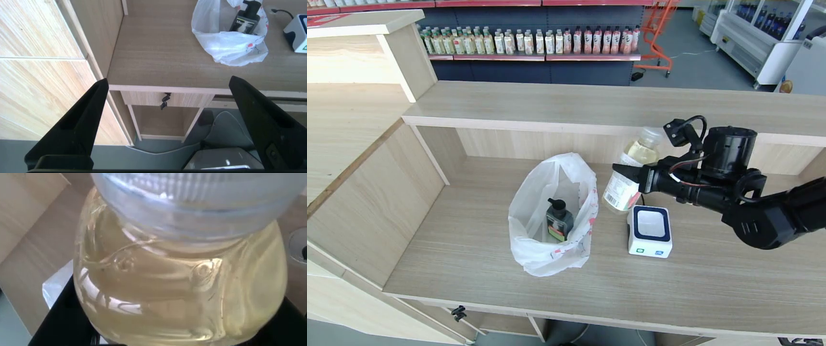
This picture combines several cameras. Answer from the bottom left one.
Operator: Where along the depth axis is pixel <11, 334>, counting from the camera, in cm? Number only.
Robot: 142.1
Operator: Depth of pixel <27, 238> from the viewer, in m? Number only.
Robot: 0.578
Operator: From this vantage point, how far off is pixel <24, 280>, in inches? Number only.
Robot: 19.9
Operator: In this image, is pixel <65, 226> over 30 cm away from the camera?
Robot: Yes.
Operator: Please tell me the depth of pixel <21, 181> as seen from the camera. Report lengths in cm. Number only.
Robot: 52.0
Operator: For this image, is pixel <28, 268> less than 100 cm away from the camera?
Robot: Yes.
